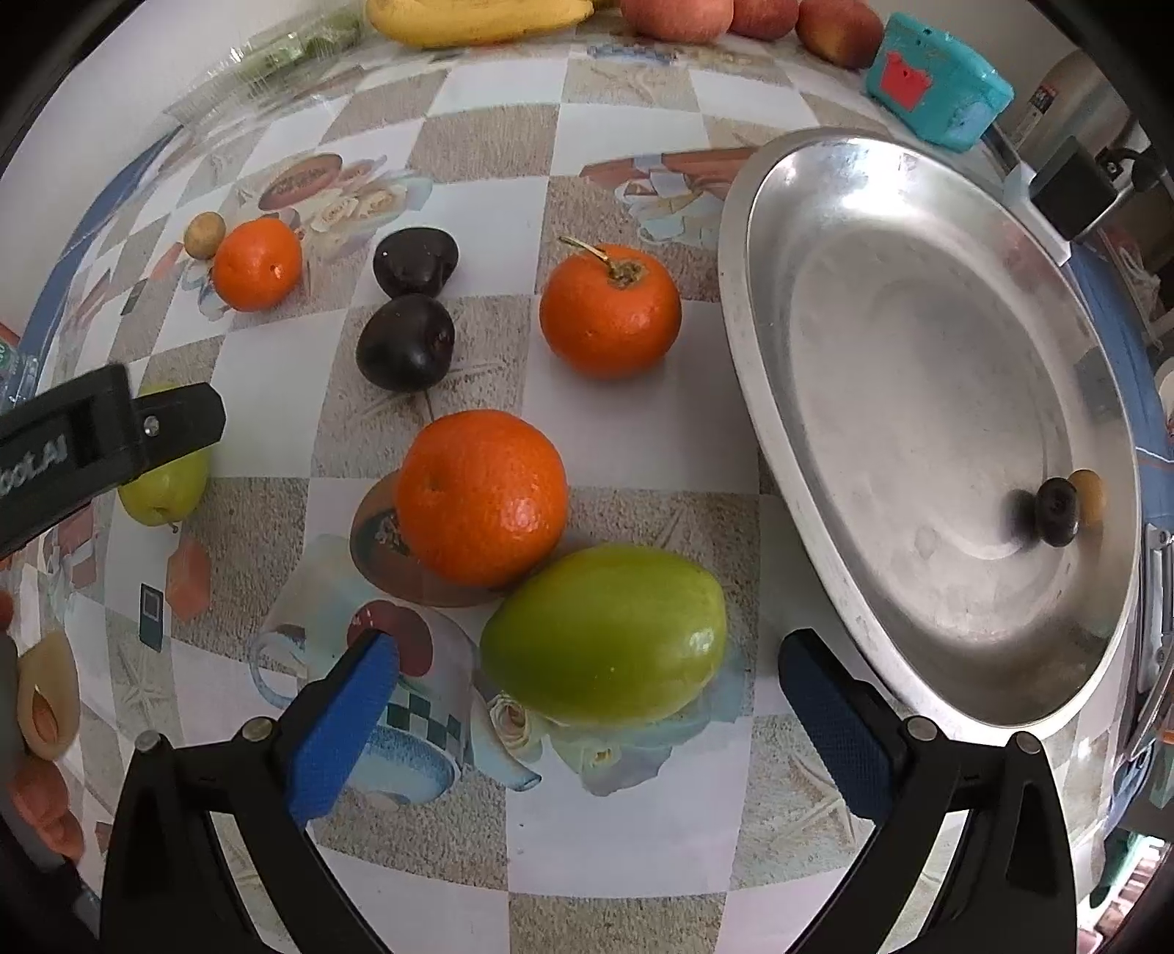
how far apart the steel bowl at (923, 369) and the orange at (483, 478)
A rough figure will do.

155mm

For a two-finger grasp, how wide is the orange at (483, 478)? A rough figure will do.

38mm

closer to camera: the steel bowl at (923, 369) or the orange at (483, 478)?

the orange

